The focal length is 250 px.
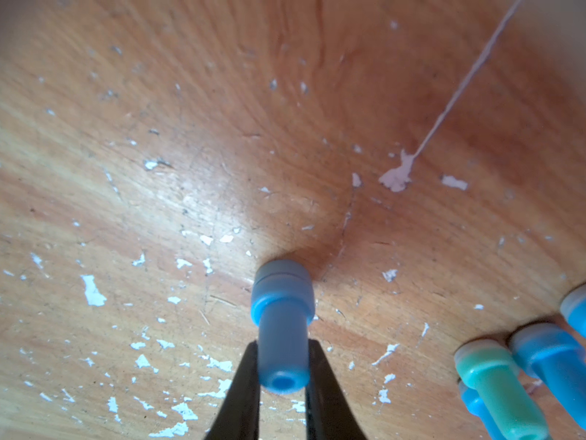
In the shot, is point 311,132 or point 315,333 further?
point 315,333

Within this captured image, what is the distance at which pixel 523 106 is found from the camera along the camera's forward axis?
0.076 meters

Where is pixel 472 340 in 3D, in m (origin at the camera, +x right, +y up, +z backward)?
(0.094, -0.059, -0.135)

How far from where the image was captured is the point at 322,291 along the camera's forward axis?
0.114 metres

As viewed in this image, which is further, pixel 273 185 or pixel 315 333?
pixel 315 333

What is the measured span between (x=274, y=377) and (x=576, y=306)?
0.446 feet

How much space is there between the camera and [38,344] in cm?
13.1

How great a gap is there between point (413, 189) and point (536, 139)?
0.127ft

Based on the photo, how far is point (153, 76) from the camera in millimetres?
69

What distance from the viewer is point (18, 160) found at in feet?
0.263

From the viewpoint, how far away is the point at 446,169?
3.37 inches

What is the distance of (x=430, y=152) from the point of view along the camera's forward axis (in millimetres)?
82

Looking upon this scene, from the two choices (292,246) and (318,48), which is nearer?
(318,48)

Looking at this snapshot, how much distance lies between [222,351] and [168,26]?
137 mm

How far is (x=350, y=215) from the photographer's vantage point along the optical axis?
94mm

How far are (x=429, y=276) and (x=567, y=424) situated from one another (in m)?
0.189

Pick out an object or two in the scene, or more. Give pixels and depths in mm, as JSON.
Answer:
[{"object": "blue stamp", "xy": [284, 327], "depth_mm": 85}]

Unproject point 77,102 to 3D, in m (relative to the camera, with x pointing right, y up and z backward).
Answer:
(-0.065, 0.033, -0.072)
